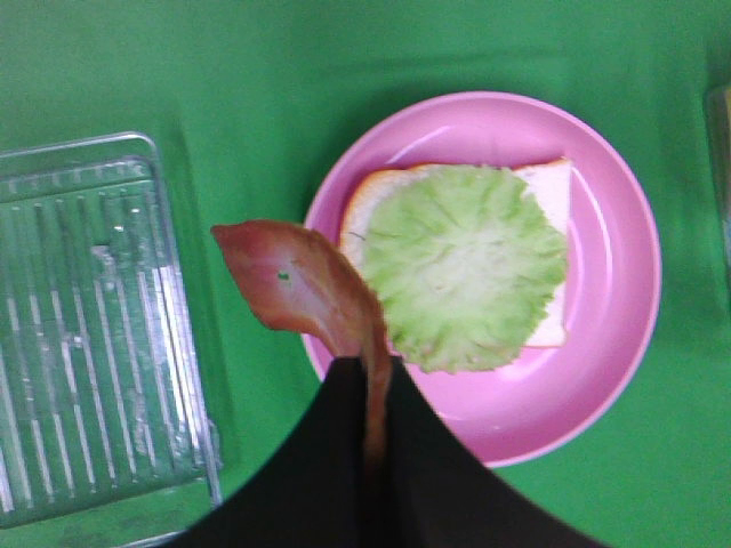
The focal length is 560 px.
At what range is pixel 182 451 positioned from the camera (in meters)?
0.318

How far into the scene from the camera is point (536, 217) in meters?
0.320

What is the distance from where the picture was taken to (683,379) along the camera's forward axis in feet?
1.203

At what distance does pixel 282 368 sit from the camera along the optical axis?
32.6cm

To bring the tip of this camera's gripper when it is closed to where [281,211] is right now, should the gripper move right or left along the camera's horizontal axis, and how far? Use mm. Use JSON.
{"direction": "left", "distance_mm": 47}

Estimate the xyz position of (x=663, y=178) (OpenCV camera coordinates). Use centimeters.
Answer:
(18.9, -4.4, 35.9)

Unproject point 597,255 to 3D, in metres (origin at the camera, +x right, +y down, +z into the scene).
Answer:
(0.142, 0.004, 0.344)

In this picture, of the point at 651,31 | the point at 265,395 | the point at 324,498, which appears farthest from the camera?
the point at 651,31

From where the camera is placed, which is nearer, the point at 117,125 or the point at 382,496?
the point at 382,496

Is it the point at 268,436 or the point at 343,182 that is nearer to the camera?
the point at 343,182

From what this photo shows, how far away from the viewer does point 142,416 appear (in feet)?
1.033

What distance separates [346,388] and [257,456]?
9.88 inches

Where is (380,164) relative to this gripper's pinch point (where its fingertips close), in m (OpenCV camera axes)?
(0.010, -0.078, 0.193)

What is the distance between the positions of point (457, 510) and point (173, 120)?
11.50 inches

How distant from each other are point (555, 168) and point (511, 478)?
19.1 cm

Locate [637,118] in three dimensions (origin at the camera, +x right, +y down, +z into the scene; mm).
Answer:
(171, -81, 355)

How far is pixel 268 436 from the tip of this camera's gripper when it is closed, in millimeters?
226

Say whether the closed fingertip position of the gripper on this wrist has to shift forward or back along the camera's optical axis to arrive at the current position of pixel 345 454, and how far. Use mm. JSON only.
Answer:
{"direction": "back", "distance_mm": 40}

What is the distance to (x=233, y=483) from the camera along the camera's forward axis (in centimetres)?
32.4

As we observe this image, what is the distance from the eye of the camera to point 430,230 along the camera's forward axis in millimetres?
309

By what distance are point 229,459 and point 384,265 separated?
143 millimetres

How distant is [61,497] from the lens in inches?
12.16

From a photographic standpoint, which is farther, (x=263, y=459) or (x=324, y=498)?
(x=263, y=459)

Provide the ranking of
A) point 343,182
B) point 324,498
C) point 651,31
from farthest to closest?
point 651,31
point 343,182
point 324,498

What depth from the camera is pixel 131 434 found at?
314 millimetres

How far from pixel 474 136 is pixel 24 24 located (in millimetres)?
253

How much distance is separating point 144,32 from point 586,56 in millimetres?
259
